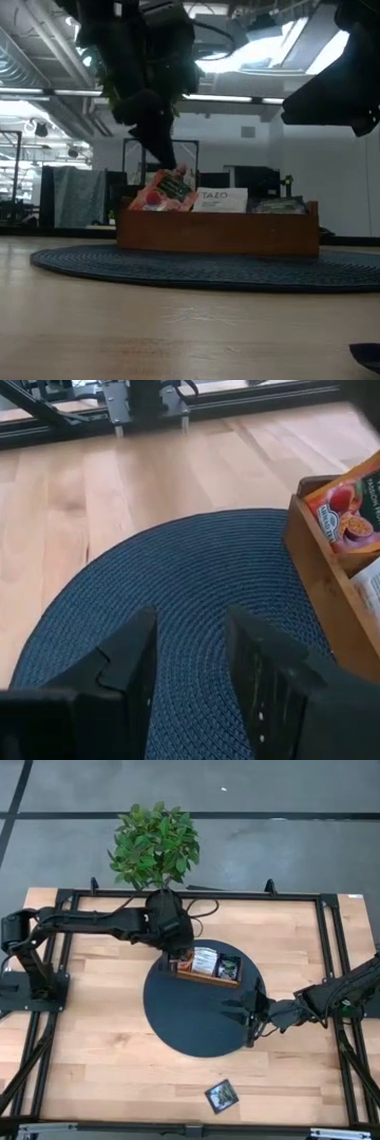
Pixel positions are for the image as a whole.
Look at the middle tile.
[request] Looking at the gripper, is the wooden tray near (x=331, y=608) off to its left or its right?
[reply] Right, no doubt.
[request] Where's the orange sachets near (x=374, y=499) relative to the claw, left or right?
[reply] Right, that's it.
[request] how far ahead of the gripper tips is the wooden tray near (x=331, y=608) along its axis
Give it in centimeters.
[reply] 11.6 centimeters more.
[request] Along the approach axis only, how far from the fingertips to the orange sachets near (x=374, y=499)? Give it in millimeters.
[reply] About 151 millimeters.
